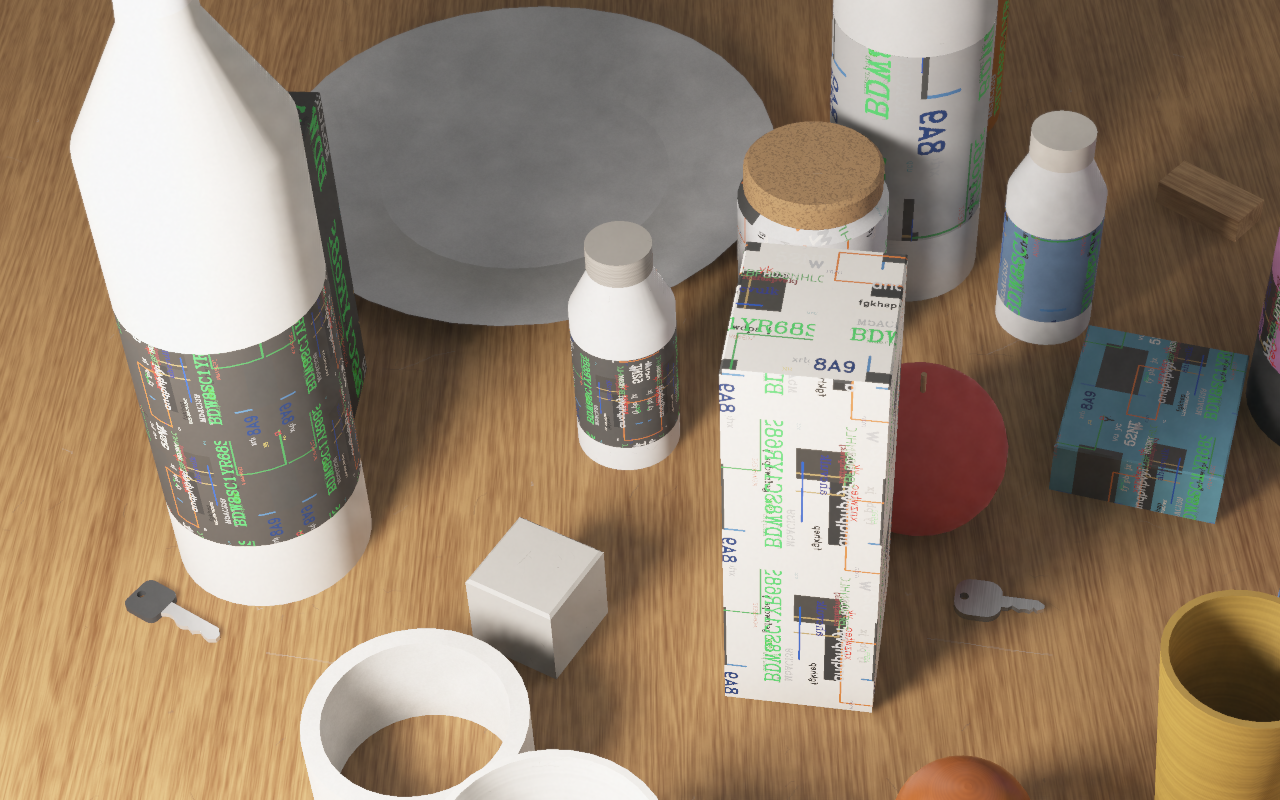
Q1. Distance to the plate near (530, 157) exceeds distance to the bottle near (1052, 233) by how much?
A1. Approximately 163 millimetres.

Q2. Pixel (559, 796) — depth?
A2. It's roughly 855 millimetres from the lens.

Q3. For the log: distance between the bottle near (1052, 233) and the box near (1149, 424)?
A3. 102 millimetres

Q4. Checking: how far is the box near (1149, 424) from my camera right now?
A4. Estimated at 1021 millimetres.

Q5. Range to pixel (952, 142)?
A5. Looks like 1063 millimetres.

